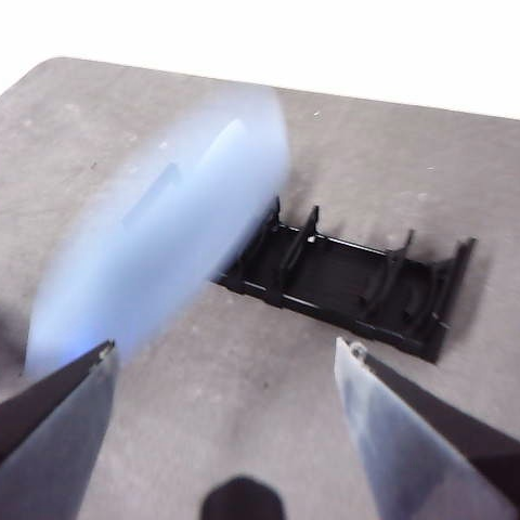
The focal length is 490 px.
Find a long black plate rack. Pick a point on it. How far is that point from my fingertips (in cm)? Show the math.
Where the fingertips would meet: pixel (235, 352), depth ≈ 13.4 cm
Long black plate rack: pixel (392, 298), depth ≈ 56.4 cm
Forward = object depth - fingertip depth = 56.4 - 13.4 = 43.0 cm
Right of the fingertips ≈ 18.0 cm
Down from the fingertips ≈ 2.0 cm
Distance = √(forward² + right² + down²) = √(43.0² + 18.0² + 2.0²) = 46.7 cm
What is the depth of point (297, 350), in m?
0.55
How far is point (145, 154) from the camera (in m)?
0.81
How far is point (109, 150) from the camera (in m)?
0.83
